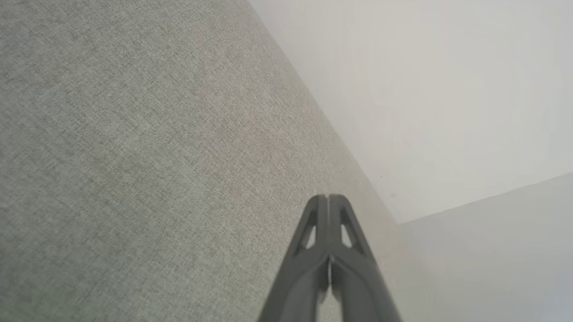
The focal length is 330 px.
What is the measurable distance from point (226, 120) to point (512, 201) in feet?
2.349

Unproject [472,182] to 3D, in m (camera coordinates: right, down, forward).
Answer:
(0.418, 0.050, 0.693)

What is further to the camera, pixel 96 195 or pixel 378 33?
pixel 378 33

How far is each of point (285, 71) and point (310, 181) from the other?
0.447 ft

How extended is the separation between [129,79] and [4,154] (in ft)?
0.239

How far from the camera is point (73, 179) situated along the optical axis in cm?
15.4

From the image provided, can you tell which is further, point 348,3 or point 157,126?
point 348,3

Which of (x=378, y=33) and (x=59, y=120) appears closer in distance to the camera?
(x=59, y=120)

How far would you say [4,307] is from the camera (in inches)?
4.87

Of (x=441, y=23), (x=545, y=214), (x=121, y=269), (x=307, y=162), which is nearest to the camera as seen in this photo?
(x=121, y=269)

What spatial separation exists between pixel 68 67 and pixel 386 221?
1.336 feet

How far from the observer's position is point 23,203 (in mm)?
138

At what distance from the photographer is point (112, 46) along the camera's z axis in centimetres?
19.2

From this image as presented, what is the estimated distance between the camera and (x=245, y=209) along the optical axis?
226 mm

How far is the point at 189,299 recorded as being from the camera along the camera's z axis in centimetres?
17.6

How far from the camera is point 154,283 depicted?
0.543 ft

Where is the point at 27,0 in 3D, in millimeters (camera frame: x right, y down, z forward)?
(-122, -76, 164)

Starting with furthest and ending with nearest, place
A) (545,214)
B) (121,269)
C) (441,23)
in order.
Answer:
(545,214), (441,23), (121,269)

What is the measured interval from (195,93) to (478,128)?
58.3 cm

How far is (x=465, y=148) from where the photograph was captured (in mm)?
645

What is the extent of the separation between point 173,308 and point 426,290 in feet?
1.500

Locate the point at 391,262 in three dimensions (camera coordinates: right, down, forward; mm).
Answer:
(133, 128, 405)

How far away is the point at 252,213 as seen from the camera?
9.04 inches
